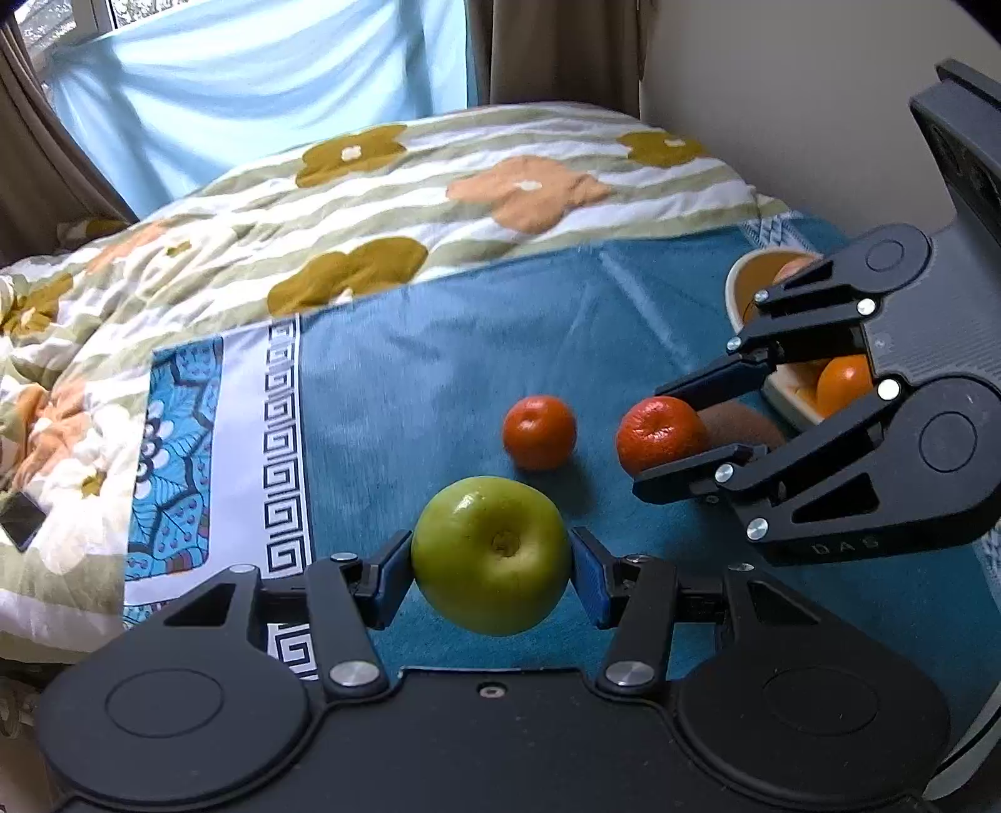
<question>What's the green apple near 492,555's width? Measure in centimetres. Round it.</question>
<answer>About 5 centimetres</answer>
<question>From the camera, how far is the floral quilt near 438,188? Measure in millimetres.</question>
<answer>About 789 millimetres</answer>
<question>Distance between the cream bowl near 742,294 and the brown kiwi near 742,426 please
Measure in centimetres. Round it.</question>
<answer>About 12 centimetres</answer>
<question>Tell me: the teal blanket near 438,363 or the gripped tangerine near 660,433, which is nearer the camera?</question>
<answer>The gripped tangerine</answer>
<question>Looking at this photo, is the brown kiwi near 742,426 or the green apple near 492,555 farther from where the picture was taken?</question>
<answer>The brown kiwi</answer>
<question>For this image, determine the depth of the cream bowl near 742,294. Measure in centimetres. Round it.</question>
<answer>About 28 centimetres</answer>
